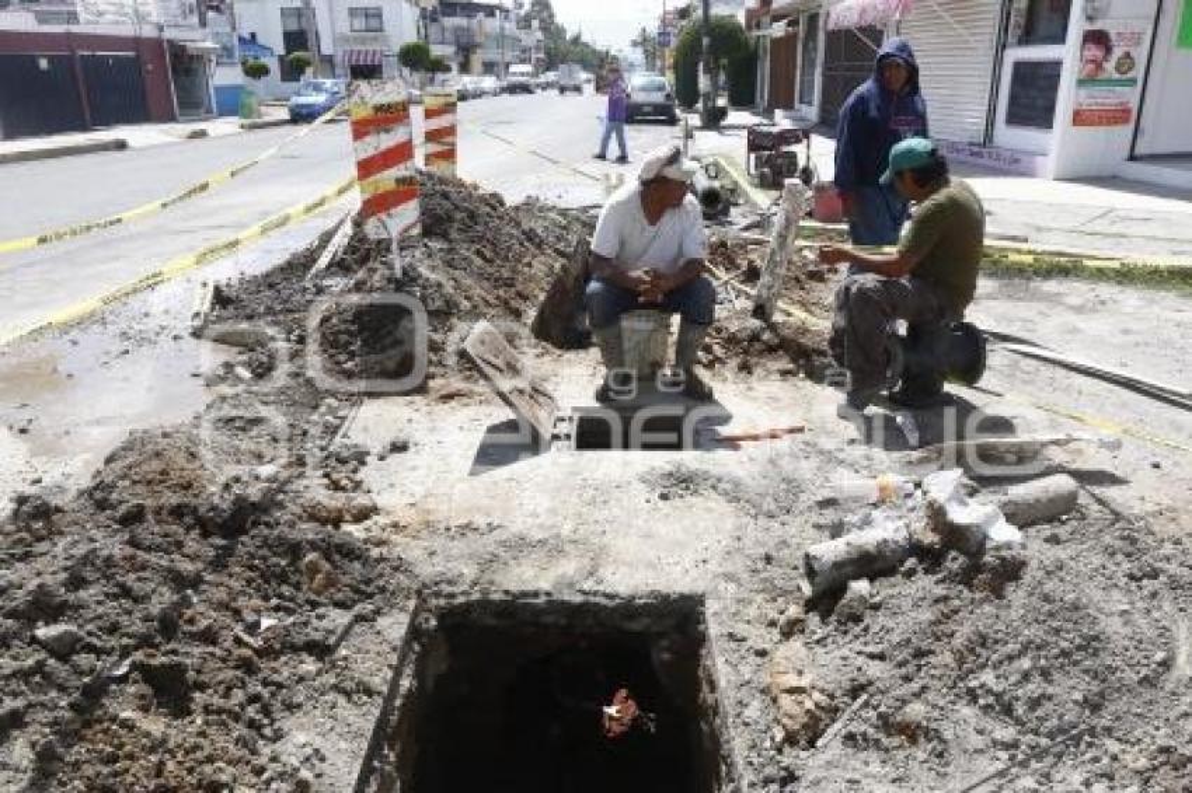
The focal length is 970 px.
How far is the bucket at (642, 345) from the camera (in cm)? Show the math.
Edge pixels: (645, 309), (645, 380)
Physical span: about 40.2 cm
Span in the image = 380 - 309 = 71 px
Depth = focal length * physical span / span in the image = 970 * 40.2 / 71 = 549.2 cm
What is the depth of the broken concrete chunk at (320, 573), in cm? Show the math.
Edge pixels: (317, 551), (317, 594)
Physical span: about 16.8 cm
Span in the image = 594 - 551 = 43 px
Depth = focal length * physical span / span in the image = 970 * 16.8 / 43 = 379.0 cm
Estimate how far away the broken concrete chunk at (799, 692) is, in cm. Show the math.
Edge pixels: (775, 648), (817, 738)
Physical span: about 33.1 cm
Span in the image = sqrt((817 - 775)^2 + (738 - 648)^2) = 99 px
Depth = focal length * physical span / span in the image = 970 * 33.1 / 99 = 324.3 cm
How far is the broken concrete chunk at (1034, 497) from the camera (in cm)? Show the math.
Edge pixels: (999, 507), (1080, 489)
Physical span: about 32.8 cm
Span in the image = sqrt((1080 - 999)^2 + (507 - 489)^2) = 83 px
Depth = focal length * physical span / span in the image = 970 * 32.8 / 83 = 383.3 cm
